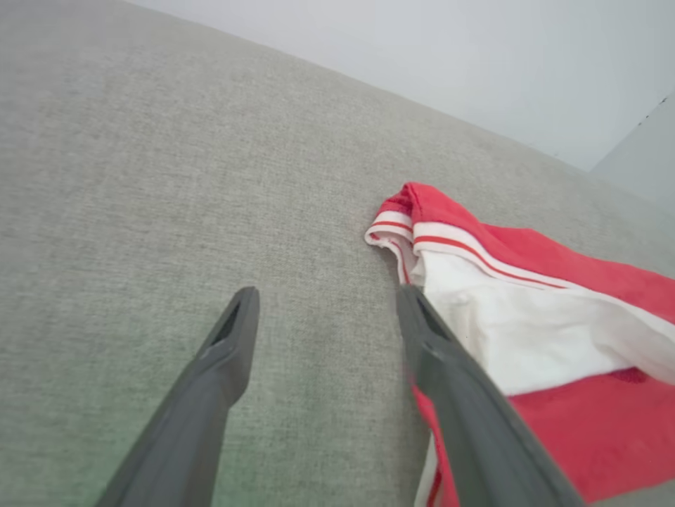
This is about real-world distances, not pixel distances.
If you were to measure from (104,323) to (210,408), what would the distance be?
0.086 m

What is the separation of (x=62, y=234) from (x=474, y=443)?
6.47 inches

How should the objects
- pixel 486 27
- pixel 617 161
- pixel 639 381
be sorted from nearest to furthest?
pixel 639 381
pixel 486 27
pixel 617 161

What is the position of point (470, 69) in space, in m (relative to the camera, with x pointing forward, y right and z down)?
(0.556, 0.215, -0.300)

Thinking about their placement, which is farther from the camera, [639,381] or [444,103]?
[444,103]

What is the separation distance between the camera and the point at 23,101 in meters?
0.175

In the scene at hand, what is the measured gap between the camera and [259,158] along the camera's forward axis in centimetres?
20.7

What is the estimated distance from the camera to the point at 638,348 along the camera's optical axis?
0.523ft

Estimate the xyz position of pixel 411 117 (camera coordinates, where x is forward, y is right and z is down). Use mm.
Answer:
(333, 71, -132)

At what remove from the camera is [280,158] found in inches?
8.41

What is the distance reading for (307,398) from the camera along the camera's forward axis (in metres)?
0.138

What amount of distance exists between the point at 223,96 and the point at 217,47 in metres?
0.087

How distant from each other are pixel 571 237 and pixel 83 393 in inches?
13.09

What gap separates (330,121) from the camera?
0.265m

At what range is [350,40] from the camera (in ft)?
1.650

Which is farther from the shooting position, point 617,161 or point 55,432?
point 617,161

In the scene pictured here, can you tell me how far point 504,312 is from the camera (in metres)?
0.149

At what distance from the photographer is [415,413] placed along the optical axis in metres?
0.152

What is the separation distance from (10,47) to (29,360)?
215mm

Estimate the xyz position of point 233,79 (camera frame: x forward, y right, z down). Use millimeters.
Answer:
(259, -80, -134)

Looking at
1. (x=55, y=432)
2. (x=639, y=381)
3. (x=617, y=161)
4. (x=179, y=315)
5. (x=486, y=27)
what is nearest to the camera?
(x=55, y=432)

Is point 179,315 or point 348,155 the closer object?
point 179,315
